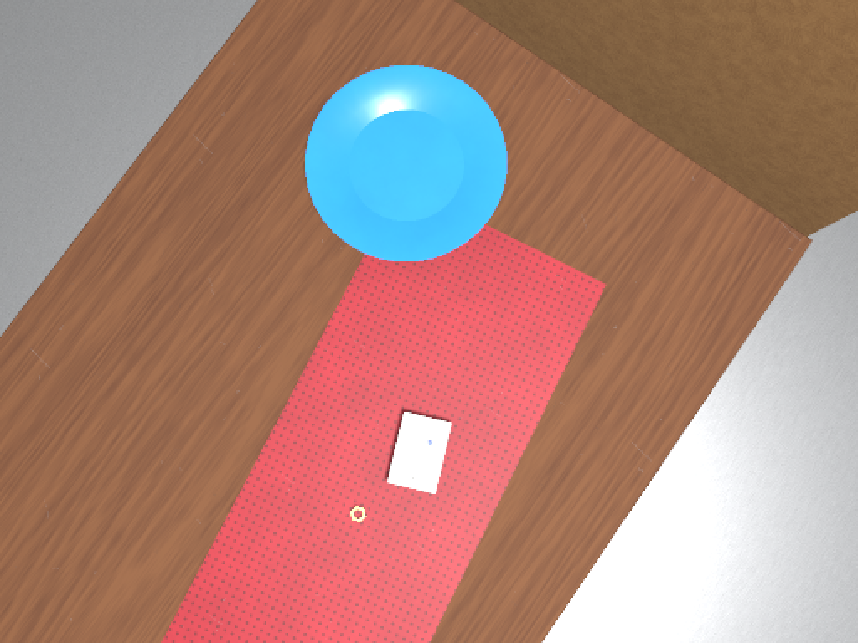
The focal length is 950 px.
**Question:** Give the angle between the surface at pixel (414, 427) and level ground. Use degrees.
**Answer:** 0°

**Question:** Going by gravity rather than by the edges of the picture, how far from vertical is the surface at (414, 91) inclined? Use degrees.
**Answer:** 76°

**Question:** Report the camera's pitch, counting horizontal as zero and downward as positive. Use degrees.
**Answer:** 83°

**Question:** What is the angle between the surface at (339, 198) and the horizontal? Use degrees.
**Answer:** 14°

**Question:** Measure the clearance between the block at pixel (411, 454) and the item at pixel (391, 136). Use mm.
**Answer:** 175mm

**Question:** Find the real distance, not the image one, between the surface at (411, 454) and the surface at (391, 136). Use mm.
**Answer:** 380mm

